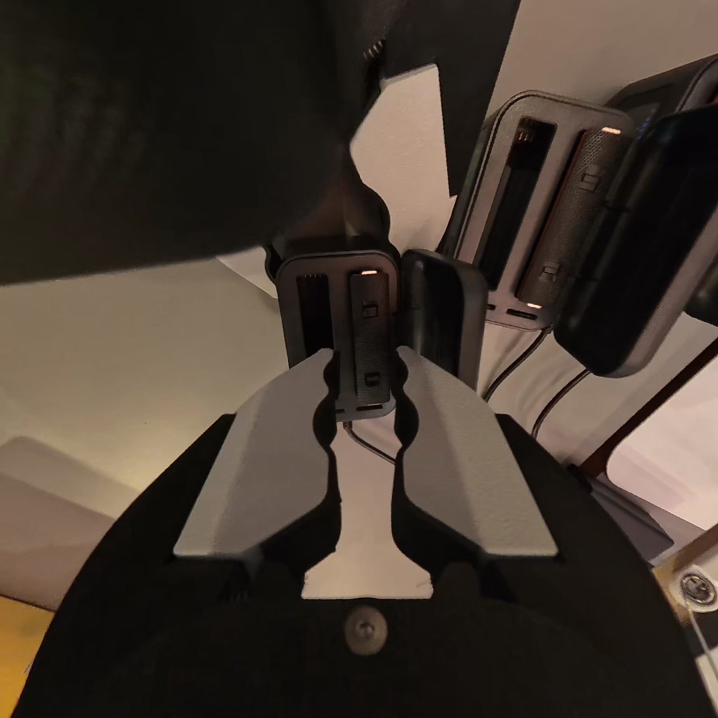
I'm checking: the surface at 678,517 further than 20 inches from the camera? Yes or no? No.
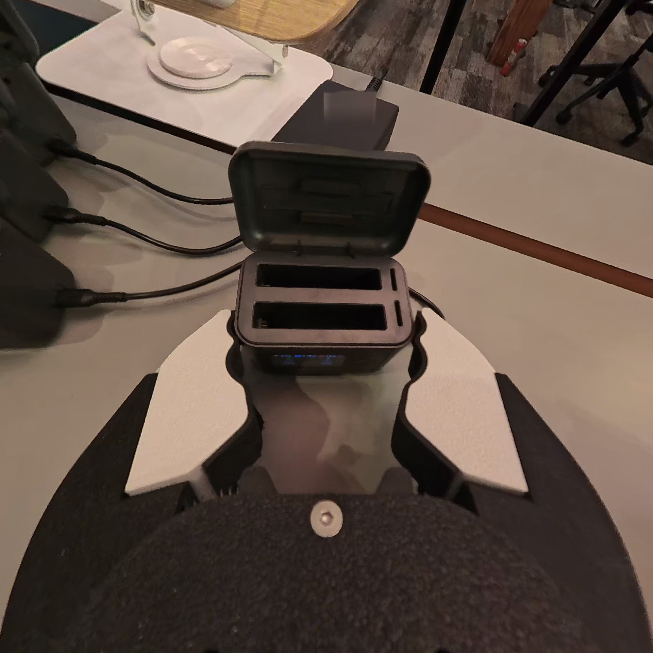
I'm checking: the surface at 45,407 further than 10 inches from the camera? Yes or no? No.
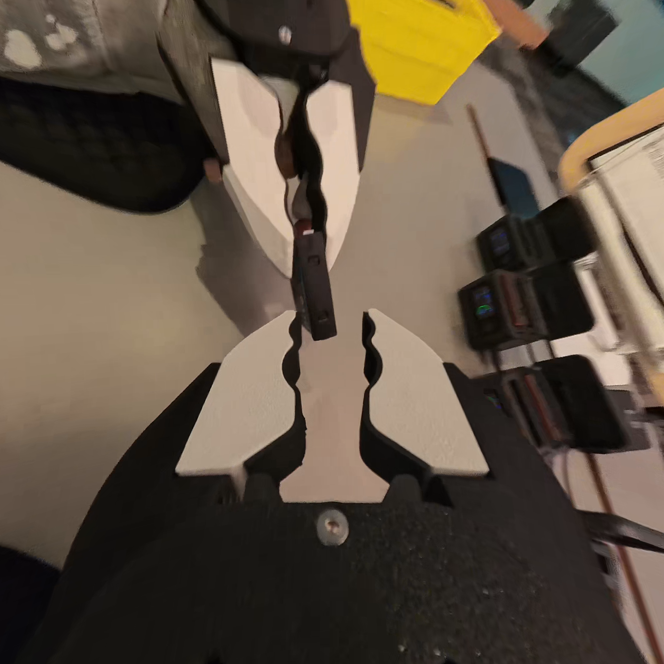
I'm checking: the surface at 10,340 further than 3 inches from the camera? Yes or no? Yes.
